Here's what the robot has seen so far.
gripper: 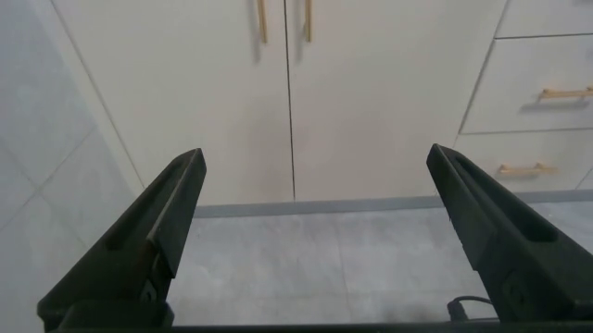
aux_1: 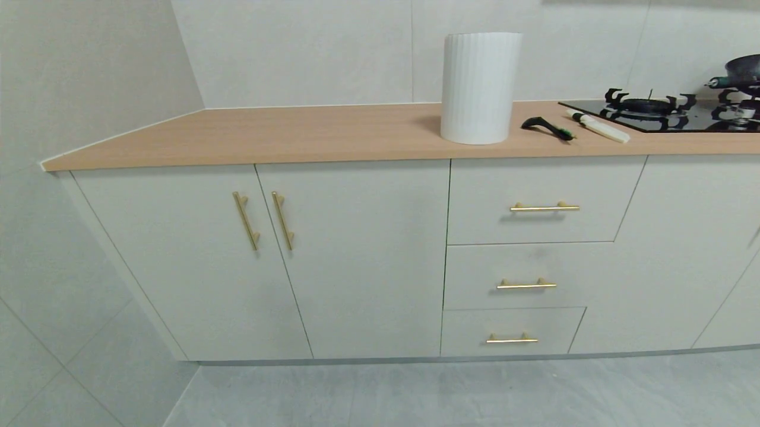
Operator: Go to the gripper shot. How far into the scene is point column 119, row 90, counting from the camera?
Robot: 0.595 m
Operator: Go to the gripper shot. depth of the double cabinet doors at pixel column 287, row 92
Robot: 0.622 m
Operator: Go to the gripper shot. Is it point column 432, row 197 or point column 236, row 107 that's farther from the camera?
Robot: point column 432, row 197
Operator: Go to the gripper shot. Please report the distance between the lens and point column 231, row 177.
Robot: 0.762 m
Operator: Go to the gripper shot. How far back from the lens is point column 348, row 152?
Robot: 0.731 m
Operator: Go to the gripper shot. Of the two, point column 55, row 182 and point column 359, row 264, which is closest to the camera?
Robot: point column 55, row 182
